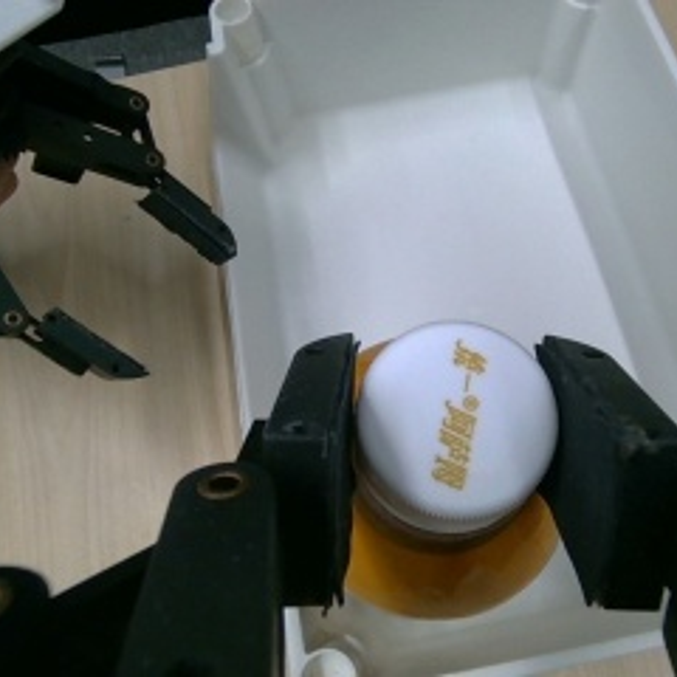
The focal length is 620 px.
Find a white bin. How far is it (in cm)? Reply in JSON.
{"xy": [475, 173], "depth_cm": 33.8}
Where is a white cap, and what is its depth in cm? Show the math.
Location: (455, 404)
Opposite edges: (359, 427), (557, 427)
Span in the image = 557 - 359 = 198 px
Physical span: about 2.8 cm
Depth = focal length * physical span / span in the image = 620 * 2.8 / 198 = 8.8 cm
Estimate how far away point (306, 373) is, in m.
0.086
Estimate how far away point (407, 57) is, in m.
0.328
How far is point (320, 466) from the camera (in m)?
0.070
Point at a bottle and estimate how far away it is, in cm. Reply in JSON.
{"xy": [421, 418], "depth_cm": 8.5}
